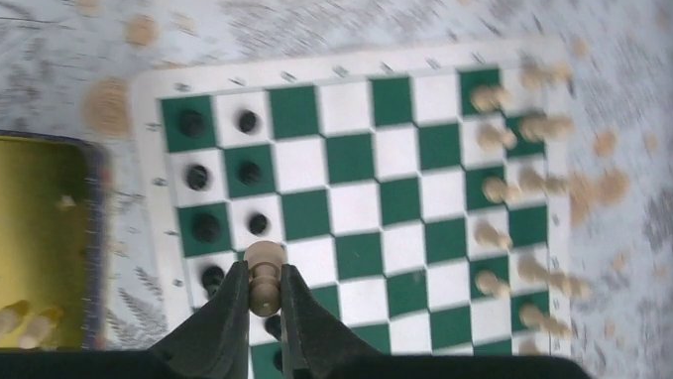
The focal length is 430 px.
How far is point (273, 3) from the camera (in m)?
0.29
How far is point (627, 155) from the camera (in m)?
0.35
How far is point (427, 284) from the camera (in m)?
0.34
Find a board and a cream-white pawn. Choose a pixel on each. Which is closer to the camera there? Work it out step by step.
Board: pixel (361, 145), depth ≈ 31.3 cm
Cream-white pawn: pixel (533, 316), depth ≈ 35.6 cm
Comparison: 31.3 < 35.6
Closer to the camera: board
